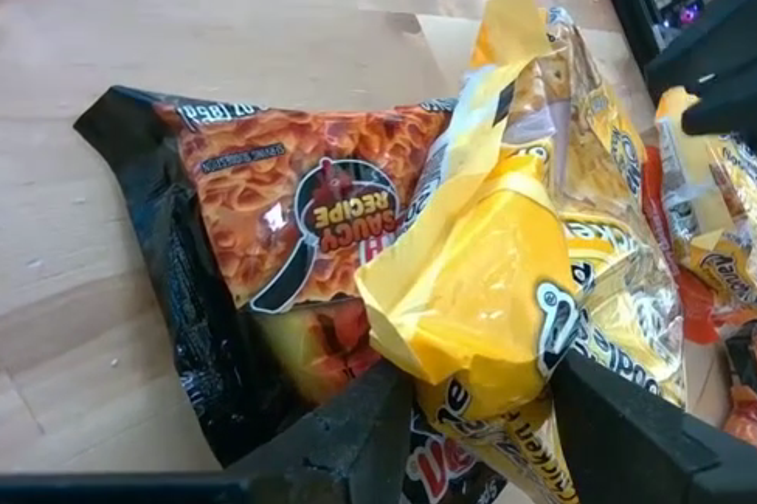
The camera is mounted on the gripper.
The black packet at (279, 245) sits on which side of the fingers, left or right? I'm going with left.
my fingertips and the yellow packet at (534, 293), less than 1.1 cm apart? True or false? false
